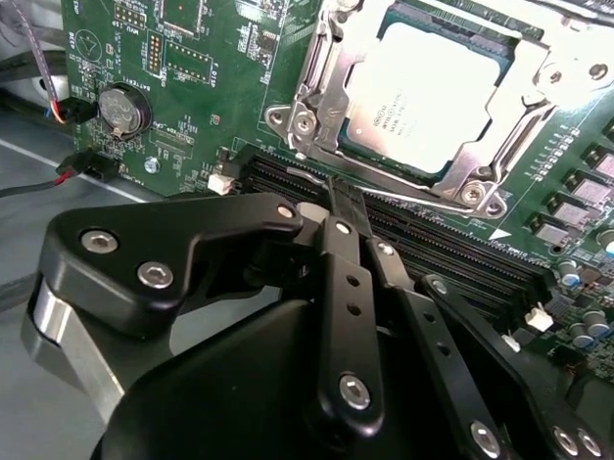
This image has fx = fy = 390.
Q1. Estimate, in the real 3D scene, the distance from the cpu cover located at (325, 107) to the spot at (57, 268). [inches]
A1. 4.0 in

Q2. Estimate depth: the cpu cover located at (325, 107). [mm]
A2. 141 mm

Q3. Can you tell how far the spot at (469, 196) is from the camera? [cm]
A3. 14.7 cm

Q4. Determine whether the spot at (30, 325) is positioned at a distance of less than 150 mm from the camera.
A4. yes

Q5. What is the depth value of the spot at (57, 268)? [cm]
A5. 6.9 cm

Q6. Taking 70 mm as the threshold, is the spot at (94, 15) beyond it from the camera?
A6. yes

